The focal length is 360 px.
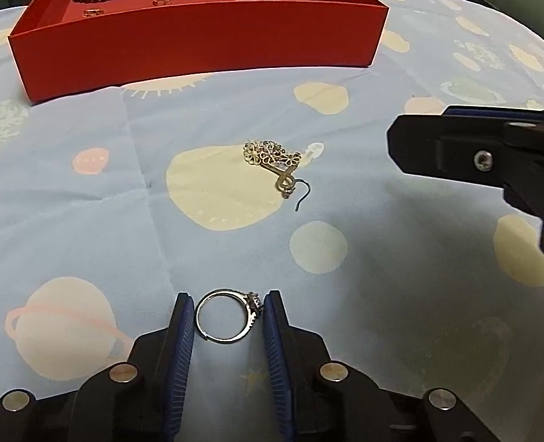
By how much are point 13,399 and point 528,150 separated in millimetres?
134

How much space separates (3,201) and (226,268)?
0.12 metres

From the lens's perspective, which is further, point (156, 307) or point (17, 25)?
point (17, 25)

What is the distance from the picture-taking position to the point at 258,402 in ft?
0.36

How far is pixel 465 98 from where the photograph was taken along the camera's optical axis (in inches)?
9.59

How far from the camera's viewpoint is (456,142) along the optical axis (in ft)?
0.29

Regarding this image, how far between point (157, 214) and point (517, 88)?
353mm

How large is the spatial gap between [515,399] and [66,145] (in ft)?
0.82

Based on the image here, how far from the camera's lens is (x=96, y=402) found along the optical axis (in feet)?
0.21

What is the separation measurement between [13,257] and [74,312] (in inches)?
1.65

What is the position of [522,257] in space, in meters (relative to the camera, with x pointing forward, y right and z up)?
(0.160, 0.137, -0.020)

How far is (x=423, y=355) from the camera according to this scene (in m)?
0.12

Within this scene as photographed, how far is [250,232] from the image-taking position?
0.487 feet

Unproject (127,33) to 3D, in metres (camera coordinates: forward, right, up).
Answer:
(0.170, -0.079, 0.106)

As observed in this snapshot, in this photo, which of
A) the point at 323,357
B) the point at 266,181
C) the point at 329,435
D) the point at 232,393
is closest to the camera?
the point at 329,435

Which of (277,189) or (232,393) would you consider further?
(277,189)

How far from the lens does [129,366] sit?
3.03 inches

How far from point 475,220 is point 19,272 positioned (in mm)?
220

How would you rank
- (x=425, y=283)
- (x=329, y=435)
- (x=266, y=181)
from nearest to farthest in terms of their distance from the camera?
1. (x=329, y=435)
2. (x=425, y=283)
3. (x=266, y=181)

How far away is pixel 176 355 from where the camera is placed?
0.284 feet

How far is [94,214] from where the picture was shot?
143 millimetres

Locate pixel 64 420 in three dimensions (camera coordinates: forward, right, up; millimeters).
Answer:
(61, -44, -45)

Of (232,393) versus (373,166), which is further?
(373,166)
